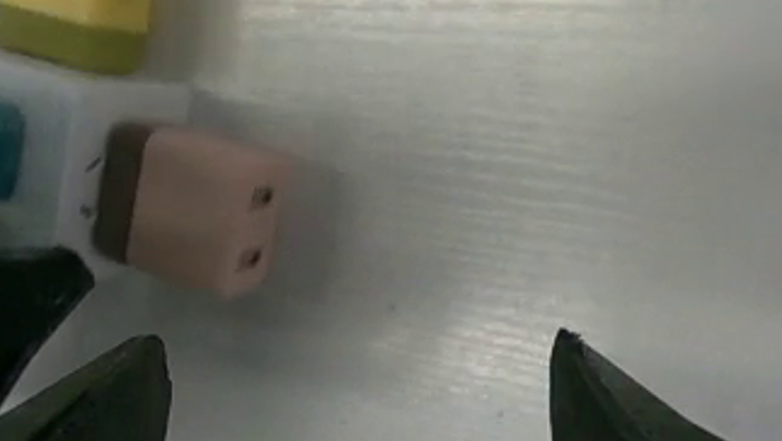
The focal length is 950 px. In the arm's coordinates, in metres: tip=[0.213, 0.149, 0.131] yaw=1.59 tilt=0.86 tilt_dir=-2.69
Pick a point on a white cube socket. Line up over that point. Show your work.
White cube socket: pixel (69, 110)
Where the gripper would land: (573, 267)
Offset right in the image ~ -0.121 m
Offset up in the image ~ 0.042 m
Image right, in the arm's axes = (cos(yaw), sin(yaw)) = (cos(1.59), sin(1.59)) = (-0.019, 1.000)
Image up, in the arm's axes = (-sin(yaw), cos(yaw)) = (-1.000, -0.019)
Move = offset right * image right + offset up * image up = -0.121 * (-0.019, 1.000) + 0.042 * (-1.000, -0.019) = (-0.040, -0.122) m
Goal = tip + move = (0.213, 0.149) + (-0.040, -0.122) = (0.173, 0.027) m
Distance to move = sqrt((-0.040)**2 + (-0.122)**2) = 0.128 m
Lined up already (within 0.02 m)? 0.128 >= 0.02, so no
